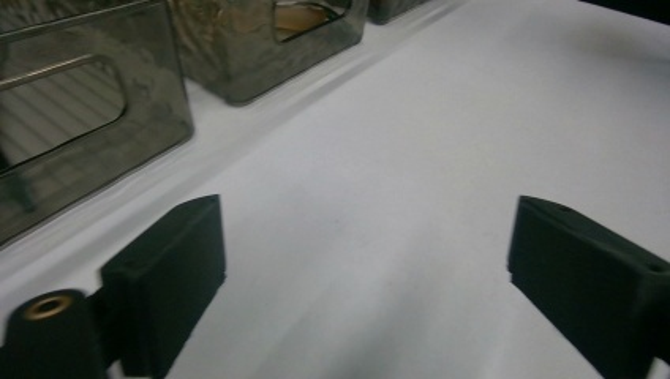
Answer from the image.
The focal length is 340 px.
The depth of the point at (157,256) is 6 cm.
From the viewpoint of this photo, the point at (645,348) is 6 cm away.
In this image, the depth of the point at (316,302) is roughly 14 cm.
In camera coordinates, the point at (165,149) has a depth of 19 cm.
Between the point at (331,92) and the point at (389,308), the nearer to the camera turns out to be the point at (389,308).
The real-world distance between the point at (157,256) and the point at (602,114) is approximately 33 cm.
The point at (602,114) is at a depth of 27 cm.
A string stretched from the point at (645,348) to the point at (316,302) would measure 11 cm.
